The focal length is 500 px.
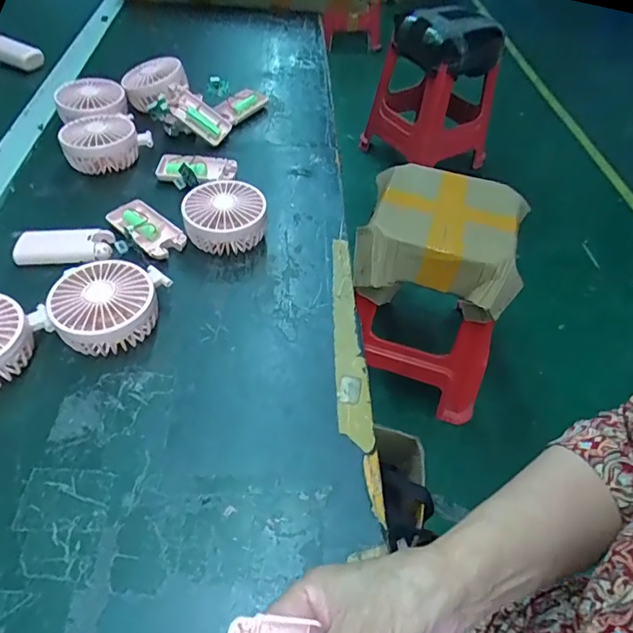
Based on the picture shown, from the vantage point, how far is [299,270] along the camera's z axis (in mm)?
521

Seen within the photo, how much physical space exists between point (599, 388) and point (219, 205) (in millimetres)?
1342

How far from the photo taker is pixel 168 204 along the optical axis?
60.1 centimetres

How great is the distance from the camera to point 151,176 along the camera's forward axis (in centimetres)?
62.6

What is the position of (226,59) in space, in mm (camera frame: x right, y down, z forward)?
(-173, -495, 954)

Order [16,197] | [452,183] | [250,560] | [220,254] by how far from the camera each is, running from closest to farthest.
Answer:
[250,560] < [220,254] < [16,197] < [452,183]

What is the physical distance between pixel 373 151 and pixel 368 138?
64 millimetres

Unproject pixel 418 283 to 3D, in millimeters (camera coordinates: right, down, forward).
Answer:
(208, -67, 1012)

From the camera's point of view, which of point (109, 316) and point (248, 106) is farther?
point (248, 106)

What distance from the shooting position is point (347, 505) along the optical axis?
360 millimetres

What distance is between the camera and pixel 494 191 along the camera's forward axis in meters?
1.120

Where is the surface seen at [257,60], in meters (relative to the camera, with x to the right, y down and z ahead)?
(-0.110, -0.473, 0.916)

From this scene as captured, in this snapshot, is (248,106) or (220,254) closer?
(220,254)

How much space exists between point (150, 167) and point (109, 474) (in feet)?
1.353

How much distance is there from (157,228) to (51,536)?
324 mm

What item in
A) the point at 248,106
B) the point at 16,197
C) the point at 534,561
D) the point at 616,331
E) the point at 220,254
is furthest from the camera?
the point at 616,331

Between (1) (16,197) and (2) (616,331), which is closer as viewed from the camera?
(1) (16,197)

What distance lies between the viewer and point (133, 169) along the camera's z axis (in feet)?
2.095

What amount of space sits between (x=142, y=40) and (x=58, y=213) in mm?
576

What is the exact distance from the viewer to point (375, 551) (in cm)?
33.9

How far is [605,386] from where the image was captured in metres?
1.435

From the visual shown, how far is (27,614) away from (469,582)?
26.8 cm

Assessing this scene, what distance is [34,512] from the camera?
347 mm
